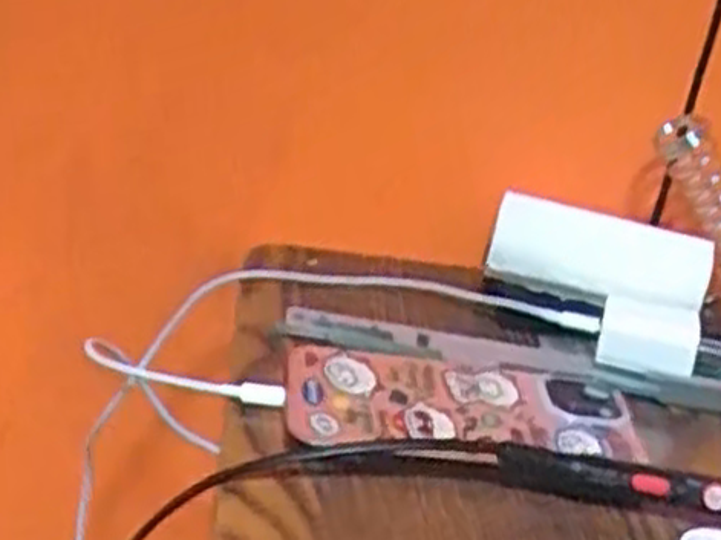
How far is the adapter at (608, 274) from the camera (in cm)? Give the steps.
Edges: (484, 258), (700, 312)
Physical size ≈ 10.2 cm
Size in the image = sqrt((700 - 484)^2 + (312 - 258)^2) = 223 px
Focal length ≈ 1130 px
Depth = focal length * physical size / size in the image = 1130 * 10.2 / 223 = 51.7 cm
